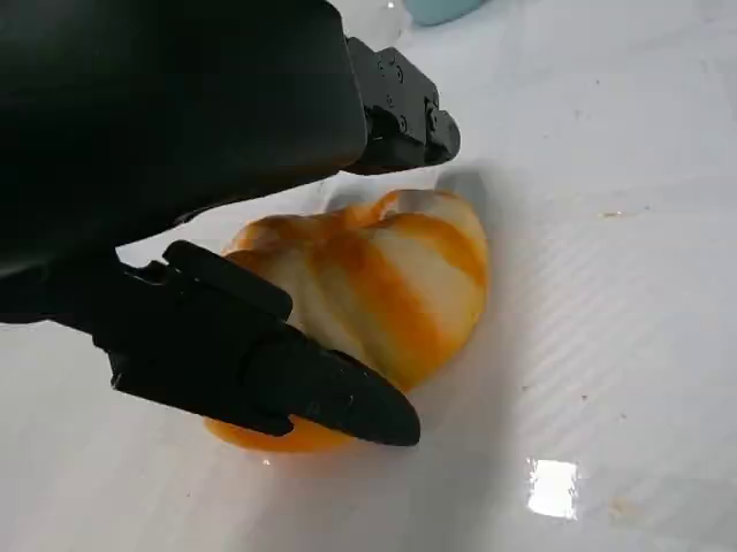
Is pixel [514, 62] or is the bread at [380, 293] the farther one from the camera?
Pixel [514, 62].
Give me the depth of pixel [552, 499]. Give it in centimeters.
Depth: 10.6 centimeters.
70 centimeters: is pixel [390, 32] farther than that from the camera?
No.
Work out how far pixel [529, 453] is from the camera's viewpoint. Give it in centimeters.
Somewhere near 11.4 centimeters.
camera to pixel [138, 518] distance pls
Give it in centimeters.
Pixel [138, 518] sits about 15.6 centimeters away.
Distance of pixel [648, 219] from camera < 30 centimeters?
Yes.
